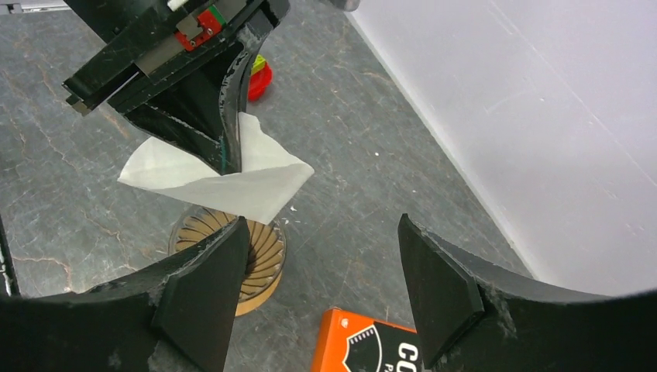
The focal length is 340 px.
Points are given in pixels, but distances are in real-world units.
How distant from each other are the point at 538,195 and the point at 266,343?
0.509 meters

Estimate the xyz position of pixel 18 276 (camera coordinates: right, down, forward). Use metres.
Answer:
(-0.367, 0.106, 0.396)

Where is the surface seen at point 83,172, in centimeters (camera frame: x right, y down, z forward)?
(-34.5, -2.1, 46.9)

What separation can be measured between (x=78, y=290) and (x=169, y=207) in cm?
14.5

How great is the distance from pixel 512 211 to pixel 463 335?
0.640 m

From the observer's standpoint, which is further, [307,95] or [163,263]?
[307,95]

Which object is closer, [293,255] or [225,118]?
[225,118]

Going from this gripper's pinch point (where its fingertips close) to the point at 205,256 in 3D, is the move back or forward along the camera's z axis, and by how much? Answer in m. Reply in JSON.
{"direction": "back", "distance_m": 0.053}

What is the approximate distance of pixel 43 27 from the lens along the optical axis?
1.818ft

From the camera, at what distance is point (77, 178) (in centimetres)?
46.4

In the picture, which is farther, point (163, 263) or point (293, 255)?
point (293, 255)

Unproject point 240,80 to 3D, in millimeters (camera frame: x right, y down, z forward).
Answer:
(-45, -55, 173)

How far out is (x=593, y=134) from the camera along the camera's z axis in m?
0.487

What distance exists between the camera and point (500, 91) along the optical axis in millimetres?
579

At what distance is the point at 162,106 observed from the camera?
18.0 centimetres

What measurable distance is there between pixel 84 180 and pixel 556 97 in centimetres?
70.6

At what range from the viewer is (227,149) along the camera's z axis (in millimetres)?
205

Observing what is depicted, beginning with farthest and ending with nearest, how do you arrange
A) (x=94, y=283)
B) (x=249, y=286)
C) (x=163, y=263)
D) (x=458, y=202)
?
(x=458, y=202) > (x=94, y=283) > (x=249, y=286) > (x=163, y=263)

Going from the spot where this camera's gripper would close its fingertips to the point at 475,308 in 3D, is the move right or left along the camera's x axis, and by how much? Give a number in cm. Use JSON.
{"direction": "right", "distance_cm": 3.4}

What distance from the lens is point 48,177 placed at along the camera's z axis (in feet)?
1.489

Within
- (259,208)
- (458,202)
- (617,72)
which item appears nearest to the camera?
(259,208)

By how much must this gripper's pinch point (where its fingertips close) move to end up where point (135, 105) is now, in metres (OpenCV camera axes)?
(-0.097, -0.059, 0.022)

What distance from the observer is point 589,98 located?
1.560 ft

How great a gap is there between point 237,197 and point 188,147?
0.047 m

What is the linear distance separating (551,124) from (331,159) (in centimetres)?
36.1

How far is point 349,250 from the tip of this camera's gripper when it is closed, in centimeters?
39.3

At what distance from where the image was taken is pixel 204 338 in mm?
93
